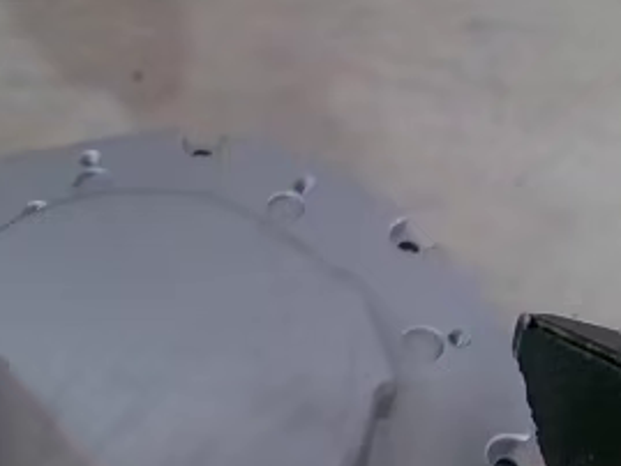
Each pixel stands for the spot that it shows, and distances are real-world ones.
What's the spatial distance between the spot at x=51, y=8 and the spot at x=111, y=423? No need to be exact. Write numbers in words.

Thirteen centimetres.

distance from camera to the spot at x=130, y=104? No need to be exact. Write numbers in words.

Eighteen centimetres.

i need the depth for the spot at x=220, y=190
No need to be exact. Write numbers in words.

Twelve centimetres.

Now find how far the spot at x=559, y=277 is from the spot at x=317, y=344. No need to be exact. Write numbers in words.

Seven centimetres.

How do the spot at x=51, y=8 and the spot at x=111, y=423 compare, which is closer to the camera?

The spot at x=111, y=423.

